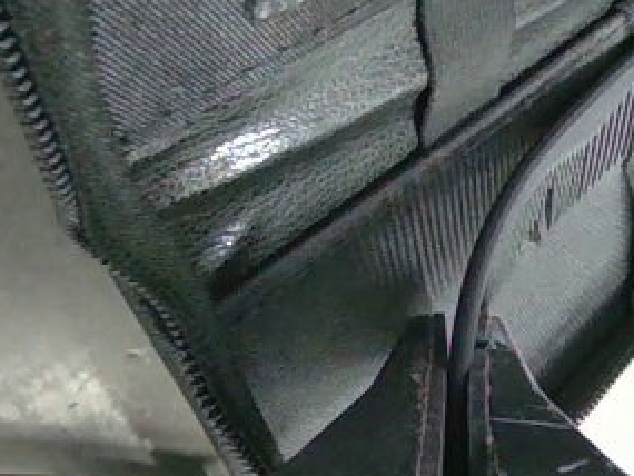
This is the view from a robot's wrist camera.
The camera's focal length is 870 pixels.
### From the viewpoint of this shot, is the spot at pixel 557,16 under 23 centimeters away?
yes

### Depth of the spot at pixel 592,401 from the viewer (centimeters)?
20.1 centimeters

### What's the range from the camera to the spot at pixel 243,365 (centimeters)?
12.5 centimeters

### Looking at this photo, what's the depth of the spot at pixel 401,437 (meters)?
0.093 meters

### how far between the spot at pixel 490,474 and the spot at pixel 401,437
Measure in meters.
0.014 meters

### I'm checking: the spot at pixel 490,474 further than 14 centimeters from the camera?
no

